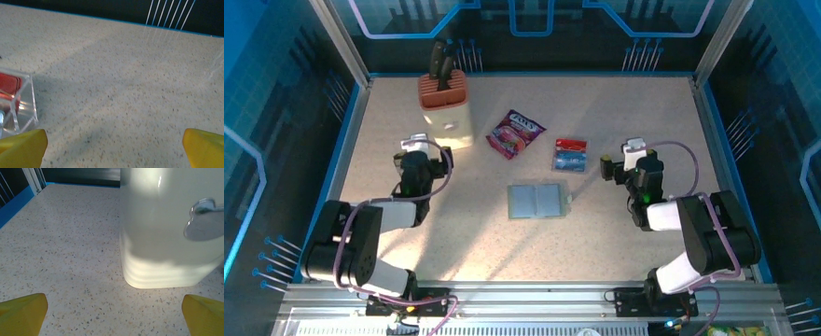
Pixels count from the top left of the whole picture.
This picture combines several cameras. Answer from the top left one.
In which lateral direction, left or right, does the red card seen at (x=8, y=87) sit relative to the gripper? Left, no doubt.
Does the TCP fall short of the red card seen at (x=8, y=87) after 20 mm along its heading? yes
